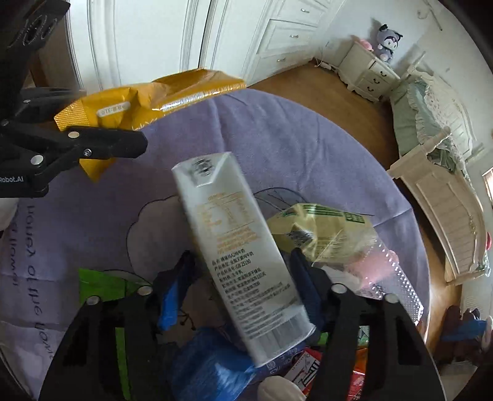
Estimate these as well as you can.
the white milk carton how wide 0.037 meters.
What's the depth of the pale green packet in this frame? 0.128 meters.
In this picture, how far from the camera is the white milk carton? 0.091 meters.
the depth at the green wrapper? 0.092 meters.
